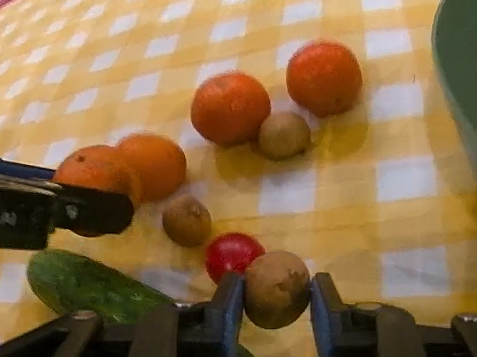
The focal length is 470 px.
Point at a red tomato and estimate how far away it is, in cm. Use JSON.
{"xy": [230, 252], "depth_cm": 21.3}
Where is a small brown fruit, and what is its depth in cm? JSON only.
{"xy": [185, 218], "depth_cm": 23.6}
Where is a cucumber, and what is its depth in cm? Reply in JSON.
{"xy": [66, 280], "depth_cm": 21.1}
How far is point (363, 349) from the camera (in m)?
0.10
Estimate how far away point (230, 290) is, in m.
0.12
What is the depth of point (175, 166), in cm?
25.8
